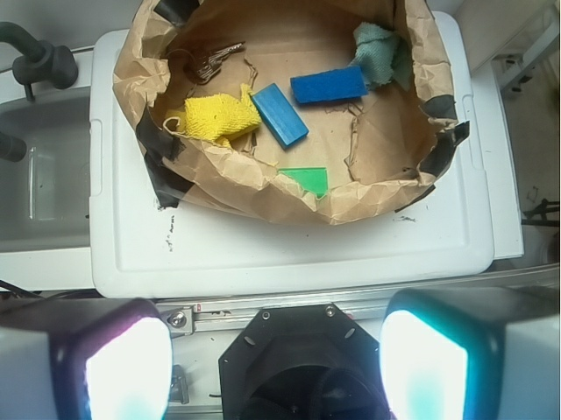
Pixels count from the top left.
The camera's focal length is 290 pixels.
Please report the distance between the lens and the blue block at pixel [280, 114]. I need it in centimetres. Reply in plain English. From where the picture was taken, the blue block at pixel [280, 114] is about 29.7 centimetres away.
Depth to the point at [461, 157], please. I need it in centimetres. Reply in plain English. Relative to the camera, the point at [461, 157] sits at a depth of 31.0 centimetres.
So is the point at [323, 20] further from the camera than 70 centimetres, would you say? No.
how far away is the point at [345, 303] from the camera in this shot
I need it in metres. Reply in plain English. In this image, the depth of the point at [345, 303] is roughly 0.300 metres.
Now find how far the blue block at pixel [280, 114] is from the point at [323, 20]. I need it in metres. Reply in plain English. Going straight from the point at [323, 20] to the blue block at pixel [280, 114] covers 0.120 metres.
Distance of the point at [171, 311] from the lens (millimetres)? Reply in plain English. The estimated depth of the point at [171, 311] from the camera is 300 millimetres.
